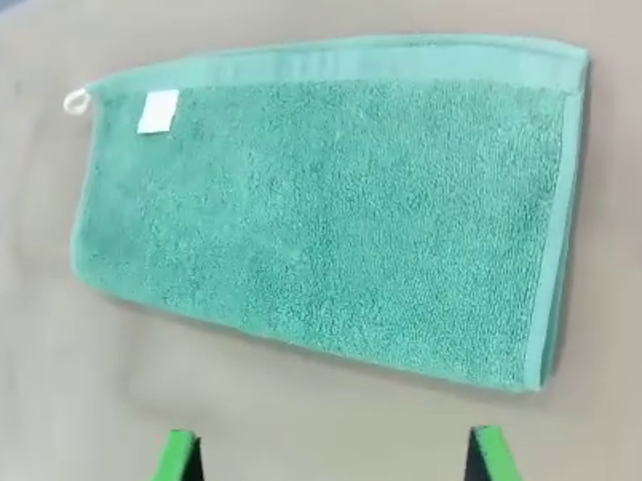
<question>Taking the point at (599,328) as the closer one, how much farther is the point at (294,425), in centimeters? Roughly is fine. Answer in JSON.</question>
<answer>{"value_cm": 9}</answer>
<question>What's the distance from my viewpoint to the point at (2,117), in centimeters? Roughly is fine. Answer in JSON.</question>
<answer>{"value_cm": 54}</answer>
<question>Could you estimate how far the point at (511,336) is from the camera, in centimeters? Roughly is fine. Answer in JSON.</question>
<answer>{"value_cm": 25}</answer>
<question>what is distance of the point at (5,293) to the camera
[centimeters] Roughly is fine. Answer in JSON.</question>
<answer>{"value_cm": 53}</answer>
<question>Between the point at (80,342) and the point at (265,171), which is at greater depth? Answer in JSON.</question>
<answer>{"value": "point at (80,342)"}</answer>
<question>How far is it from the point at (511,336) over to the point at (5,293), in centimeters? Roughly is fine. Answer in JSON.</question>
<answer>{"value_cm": 50}</answer>
